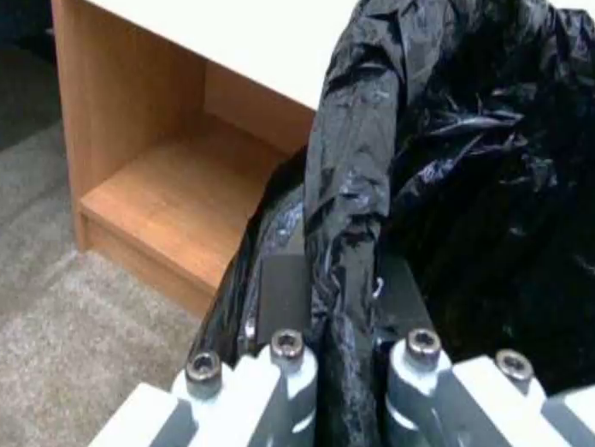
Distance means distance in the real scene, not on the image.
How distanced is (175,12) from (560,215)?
13.09 inches

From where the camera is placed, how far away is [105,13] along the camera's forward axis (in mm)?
499

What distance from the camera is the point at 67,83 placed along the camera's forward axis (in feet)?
1.575

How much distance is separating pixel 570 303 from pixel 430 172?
3.83 inches

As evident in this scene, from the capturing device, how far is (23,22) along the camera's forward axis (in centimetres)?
53.1

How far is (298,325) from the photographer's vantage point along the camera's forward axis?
0.332ft

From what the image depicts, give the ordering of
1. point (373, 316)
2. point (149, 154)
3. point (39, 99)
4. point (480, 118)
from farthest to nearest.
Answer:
point (39, 99) → point (149, 154) → point (480, 118) → point (373, 316)

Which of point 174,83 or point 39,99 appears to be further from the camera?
point 39,99

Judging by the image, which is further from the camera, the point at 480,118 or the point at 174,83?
the point at 174,83

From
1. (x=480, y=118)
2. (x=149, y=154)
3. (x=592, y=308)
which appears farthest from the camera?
(x=149, y=154)

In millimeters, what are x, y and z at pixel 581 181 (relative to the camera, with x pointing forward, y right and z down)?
(191, 128, -14)

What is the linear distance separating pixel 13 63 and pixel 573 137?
3.386 feet

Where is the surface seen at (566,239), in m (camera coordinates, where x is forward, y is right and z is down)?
(0.200, 0.127, 0.006)

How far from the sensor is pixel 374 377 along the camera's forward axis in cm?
9.6

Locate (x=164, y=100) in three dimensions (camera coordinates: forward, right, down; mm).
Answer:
(658, -210, -144)

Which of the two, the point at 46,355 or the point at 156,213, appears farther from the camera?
the point at 156,213

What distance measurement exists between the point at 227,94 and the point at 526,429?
73.6cm

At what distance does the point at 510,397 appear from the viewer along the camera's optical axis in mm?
74

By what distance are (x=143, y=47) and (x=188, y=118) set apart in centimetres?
16.8

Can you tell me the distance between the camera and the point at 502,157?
0.182 meters

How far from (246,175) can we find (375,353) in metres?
0.585

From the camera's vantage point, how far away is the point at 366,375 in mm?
92

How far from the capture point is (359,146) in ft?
0.365
